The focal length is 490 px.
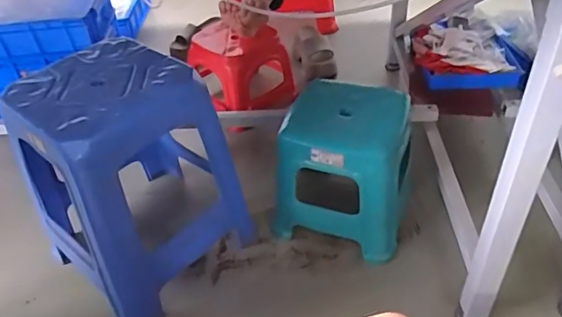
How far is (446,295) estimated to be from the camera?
99.0cm

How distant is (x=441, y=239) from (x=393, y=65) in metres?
0.75

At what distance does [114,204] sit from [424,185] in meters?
0.67

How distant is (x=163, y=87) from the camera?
0.85m

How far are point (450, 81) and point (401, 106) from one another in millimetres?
307

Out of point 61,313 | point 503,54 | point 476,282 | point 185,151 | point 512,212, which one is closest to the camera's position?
point 512,212

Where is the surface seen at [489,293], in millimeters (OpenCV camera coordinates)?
(359, 231, 845)

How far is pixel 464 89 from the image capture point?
1.24 metres

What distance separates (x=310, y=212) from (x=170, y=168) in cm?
43.4

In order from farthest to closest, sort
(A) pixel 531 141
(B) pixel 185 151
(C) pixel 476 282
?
(B) pixel 185 151
(C) pixel 476 282
(A) pixel 531 141

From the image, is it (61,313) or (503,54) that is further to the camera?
(503,54)

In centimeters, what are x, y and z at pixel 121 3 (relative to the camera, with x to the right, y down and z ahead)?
(-62.2, -60.5, 191.3)

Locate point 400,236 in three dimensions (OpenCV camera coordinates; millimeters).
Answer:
(265, 173, 1088)

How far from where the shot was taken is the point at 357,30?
1.88m

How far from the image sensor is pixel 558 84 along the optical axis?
0.58 meters

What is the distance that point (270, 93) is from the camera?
5.002 feet

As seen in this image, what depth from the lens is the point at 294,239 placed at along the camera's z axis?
1.13 meters

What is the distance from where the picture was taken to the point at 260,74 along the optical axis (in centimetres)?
163.9

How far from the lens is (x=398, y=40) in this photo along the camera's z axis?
60.15 inches

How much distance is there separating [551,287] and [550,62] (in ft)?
1.94

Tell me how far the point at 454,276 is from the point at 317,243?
0.986ft

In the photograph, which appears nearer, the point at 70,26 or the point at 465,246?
the point at 465,246

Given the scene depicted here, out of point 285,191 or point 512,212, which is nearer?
point 512,212
